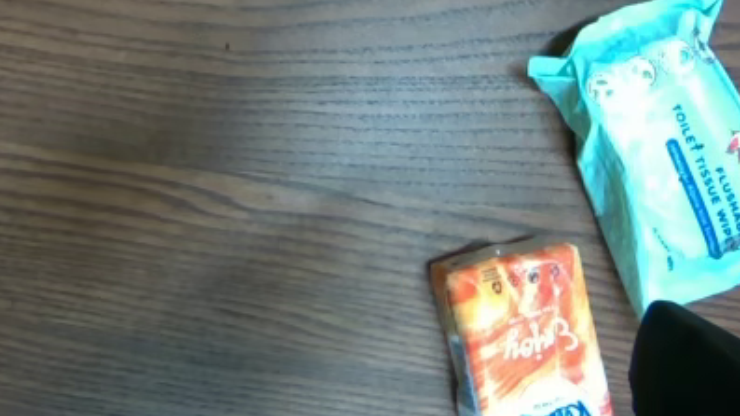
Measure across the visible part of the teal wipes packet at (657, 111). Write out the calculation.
Real size ≈ 11.5 cm
Edge pixels: (617, 12), (730, 289)
Size in pixels = √((730 - 617)² + (289 - 12)²) = 299 px
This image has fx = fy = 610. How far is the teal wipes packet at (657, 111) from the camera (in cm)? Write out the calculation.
Distance from the camera = focal length · real size / size in pixels = 610 · 11.5 / 299 = 23.5 cm
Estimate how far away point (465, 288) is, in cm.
22.6
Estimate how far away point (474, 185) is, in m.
0.25
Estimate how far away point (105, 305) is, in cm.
25.0
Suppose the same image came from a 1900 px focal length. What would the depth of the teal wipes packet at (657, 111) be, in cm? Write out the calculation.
Distance from the camera = focal length · real size / size in pixels = 1900 · 11.5 / 299 = 73.1 cm
